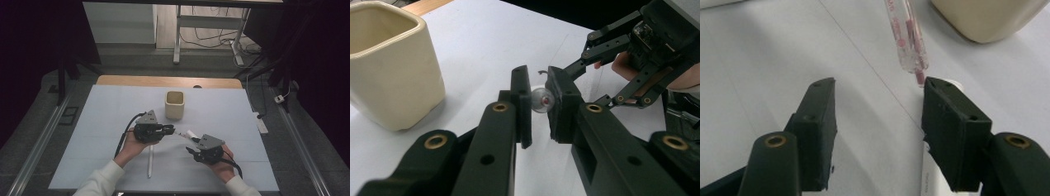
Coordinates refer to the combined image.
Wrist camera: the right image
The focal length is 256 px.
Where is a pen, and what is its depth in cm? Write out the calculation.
Pixel: (900, 14)
Opposite edges: (889, 16), (913, 10)
Size in the image = √((913 − 889)² + (16 − 10)²) = 25 px
Physical size ≈ 1.1 cm
Depth = focal length × physical size ÷ size in the image = 256 × 1.1 ÷ 25 = 11.3 cm
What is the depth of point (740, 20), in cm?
18.9
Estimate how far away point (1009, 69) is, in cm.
22.5
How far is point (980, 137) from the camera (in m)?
0.07
